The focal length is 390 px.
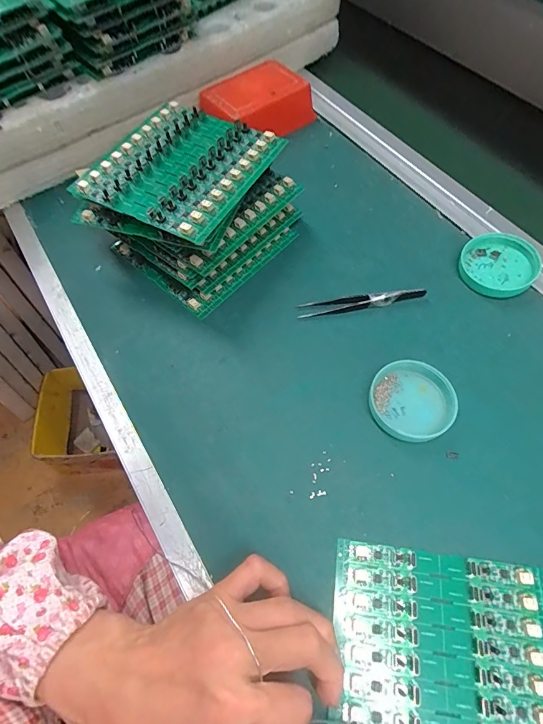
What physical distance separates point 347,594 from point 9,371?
101.7cm

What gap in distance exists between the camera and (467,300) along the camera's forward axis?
363 millimetres

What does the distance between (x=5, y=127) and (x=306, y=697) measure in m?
0.539

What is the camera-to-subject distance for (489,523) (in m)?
0.272

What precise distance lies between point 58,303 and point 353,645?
36.2 cm

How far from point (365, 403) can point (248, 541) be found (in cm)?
13.5

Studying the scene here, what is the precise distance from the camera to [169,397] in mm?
324

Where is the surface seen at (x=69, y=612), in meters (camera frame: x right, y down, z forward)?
(-0.122, 0.151, 0.235)

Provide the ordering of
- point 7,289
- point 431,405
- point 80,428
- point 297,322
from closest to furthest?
point 431,405 < point 297,322 < point 7,289 < point 80,428

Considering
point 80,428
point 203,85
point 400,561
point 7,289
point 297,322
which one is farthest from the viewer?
point 80,428

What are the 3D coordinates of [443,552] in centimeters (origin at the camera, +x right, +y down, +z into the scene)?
(11.7, 12.9, 26.4)

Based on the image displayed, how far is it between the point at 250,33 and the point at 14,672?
2.161 feet

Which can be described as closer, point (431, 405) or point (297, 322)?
point (431, 405)

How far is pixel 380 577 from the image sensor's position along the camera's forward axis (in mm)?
258

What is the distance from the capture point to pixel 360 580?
0.842ft

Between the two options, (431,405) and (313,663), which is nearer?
(313,663)

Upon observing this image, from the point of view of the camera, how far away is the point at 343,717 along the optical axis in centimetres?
22.4

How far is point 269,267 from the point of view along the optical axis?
389 mm

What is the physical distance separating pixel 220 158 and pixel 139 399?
219 millimetres

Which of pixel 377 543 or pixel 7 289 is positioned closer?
pixel 377 543

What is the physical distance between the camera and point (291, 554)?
0.267 metres

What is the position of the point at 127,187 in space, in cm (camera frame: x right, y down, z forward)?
(-12.0, -14.5, 32.5)

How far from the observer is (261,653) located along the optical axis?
0.206 m
